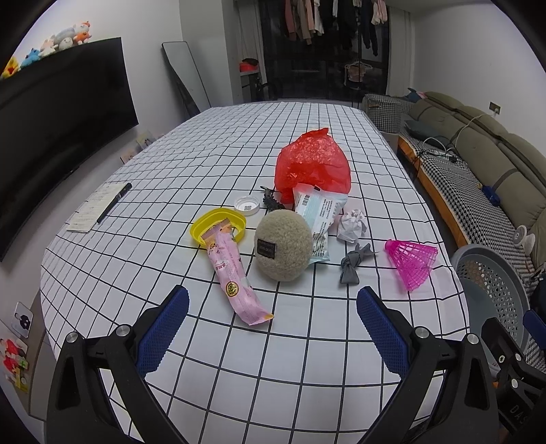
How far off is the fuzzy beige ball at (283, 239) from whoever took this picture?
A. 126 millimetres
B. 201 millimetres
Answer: B
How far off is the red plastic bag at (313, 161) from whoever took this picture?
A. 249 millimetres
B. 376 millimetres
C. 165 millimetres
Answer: A
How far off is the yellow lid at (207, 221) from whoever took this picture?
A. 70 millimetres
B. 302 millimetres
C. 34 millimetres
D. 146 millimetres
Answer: B
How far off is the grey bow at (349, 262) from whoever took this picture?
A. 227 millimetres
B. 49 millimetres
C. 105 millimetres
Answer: A
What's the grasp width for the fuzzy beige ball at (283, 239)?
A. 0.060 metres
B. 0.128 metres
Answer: A
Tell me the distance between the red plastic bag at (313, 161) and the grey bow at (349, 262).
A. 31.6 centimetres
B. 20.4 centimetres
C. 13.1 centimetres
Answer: C
